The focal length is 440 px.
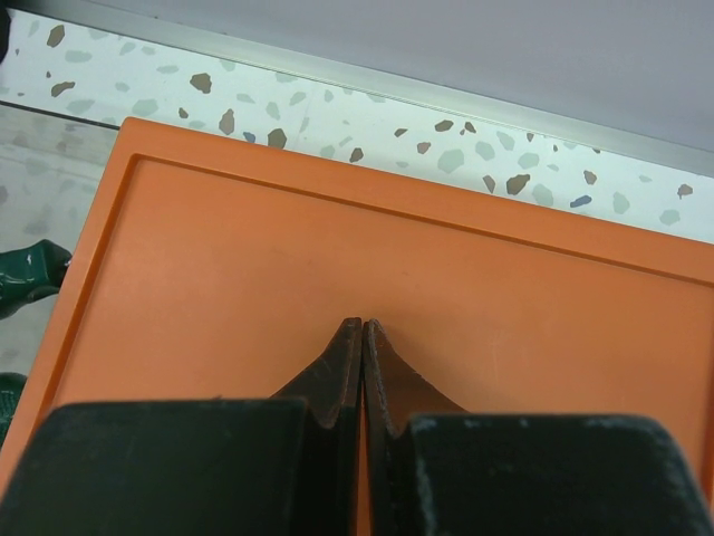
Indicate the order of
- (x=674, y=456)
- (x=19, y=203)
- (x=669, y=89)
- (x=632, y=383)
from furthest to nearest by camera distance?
(x=19, y=203)
(x=669, y=89)
(x=632, y=383)
(x=674, y=456)

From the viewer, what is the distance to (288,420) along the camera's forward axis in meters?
0.033

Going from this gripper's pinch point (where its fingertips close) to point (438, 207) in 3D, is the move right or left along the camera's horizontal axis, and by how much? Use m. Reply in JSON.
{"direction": "right", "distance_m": 0.027}

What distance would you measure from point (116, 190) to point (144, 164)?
0.014m

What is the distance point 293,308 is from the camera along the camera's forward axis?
153 millimetres

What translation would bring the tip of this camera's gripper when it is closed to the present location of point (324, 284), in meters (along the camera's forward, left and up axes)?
(0.005, 0.013, 0.015)

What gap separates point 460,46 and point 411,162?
0.085 meters

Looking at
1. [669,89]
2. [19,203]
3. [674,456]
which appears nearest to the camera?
[674,456]

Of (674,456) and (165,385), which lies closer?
(674,456)

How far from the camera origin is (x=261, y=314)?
0.153 meters

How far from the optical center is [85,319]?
0.506ft

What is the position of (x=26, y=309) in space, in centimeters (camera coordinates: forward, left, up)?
(30.4, 23.8, -2.4)

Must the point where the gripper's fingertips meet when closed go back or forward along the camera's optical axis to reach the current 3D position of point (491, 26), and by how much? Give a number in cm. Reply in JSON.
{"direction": "forward", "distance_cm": 12.6}

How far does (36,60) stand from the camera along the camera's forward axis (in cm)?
34.0

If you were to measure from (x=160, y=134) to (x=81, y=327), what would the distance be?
0.248 ft

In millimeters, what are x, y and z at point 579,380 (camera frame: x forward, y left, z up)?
(146, -71, -35)

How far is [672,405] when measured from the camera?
0.143m

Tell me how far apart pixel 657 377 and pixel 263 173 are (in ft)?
0.501

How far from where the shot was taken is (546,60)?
0.958ft

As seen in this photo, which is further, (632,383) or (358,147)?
(358,147)

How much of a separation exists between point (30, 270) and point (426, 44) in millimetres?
278

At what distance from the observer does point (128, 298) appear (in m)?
0.155

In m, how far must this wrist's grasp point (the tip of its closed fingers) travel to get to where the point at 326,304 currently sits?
0.015

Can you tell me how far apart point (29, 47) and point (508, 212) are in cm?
40.0

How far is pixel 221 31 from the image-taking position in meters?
0.352

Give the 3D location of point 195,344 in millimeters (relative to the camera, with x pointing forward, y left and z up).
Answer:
(152, 59, -24)

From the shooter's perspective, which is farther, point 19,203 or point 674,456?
point 19,203
